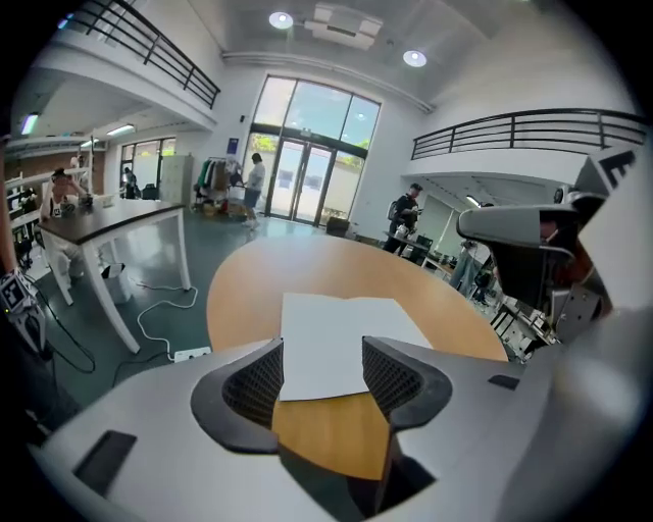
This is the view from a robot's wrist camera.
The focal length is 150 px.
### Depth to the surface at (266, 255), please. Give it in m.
Roughly 0.45 m from the viewpoint.

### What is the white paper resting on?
The white paper is resting on the round wooden tabletop.

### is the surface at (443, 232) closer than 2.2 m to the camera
Nope.

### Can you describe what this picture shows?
A gripper with dark textured fingers reaches toward white paper on a round wooden table, in a bright, high-ceilinged workspace with tall glass doors, upper railings and several people in the background.

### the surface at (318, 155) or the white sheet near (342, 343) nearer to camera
The white sheet near (342, 343) is nearer the lens.

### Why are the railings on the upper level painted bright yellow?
The railings on the upper level are not yellow; they are black.

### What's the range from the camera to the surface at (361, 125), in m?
It's 3.22 m away.

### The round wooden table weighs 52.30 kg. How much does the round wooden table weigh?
52.30 kg

